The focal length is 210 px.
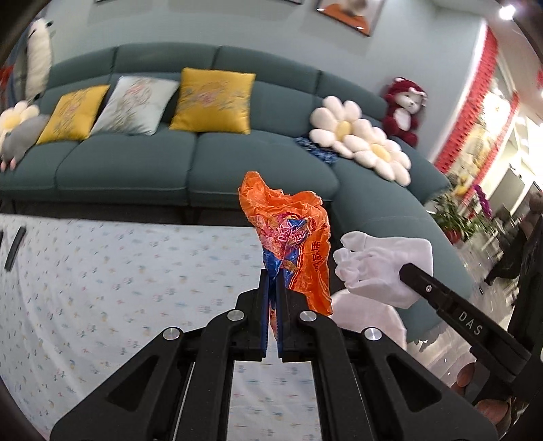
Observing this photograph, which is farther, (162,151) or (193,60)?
(193,60)

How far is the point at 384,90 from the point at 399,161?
0.788 m

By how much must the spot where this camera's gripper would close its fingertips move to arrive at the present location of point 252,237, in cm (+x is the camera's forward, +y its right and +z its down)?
(40.0, -5.1, 1.0)

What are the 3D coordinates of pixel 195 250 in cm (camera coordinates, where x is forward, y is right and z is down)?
(45.6, -17.7, 7.0)

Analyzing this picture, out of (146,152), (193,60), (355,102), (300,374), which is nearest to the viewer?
(300,374)

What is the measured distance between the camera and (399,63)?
47.44 inches

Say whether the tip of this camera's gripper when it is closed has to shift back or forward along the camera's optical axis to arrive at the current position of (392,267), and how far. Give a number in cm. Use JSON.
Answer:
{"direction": "forward", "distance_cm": 3.0}

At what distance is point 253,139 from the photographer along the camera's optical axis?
103.2 cm

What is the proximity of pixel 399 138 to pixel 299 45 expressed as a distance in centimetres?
113.5

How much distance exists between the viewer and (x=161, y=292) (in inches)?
14.12

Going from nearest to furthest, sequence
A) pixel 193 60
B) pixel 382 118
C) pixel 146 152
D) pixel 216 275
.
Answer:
pixel 216 275 < pixel 146 152 < pixel 193 60 < pixel 382 118

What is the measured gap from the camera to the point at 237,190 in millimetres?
849

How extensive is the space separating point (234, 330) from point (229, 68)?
55.48 inches

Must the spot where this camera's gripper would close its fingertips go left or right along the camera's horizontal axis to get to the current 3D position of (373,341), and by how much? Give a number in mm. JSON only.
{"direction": "right", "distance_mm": 35}

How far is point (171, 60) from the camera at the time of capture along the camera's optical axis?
0.897m

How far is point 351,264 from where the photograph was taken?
183mm

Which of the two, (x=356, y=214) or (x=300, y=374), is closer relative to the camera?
(x=300, y=374)

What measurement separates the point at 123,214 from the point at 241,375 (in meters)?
0.871

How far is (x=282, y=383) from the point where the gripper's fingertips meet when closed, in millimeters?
306

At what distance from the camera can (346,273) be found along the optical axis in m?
0.179

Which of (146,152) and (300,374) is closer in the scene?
(300,374)

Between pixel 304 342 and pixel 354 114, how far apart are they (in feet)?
5.208

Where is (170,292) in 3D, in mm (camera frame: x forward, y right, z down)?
(365, -204, 144)

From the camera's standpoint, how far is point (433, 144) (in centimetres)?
129.3

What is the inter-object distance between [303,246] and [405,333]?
49.2 centimetres

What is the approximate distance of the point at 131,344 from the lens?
0.262 metres

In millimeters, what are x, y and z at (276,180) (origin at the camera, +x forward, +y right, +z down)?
(898, 18, -174)
